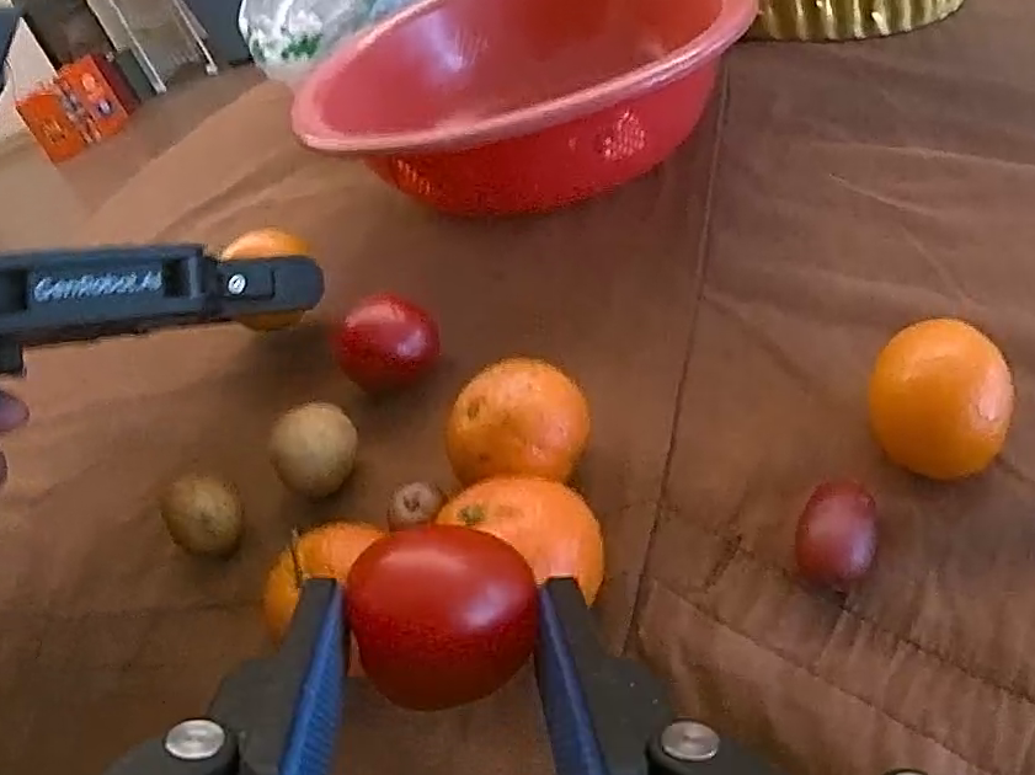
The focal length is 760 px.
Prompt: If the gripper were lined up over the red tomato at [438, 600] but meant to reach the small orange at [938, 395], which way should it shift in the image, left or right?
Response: Right

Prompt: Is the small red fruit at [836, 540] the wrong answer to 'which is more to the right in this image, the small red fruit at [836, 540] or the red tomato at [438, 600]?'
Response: No

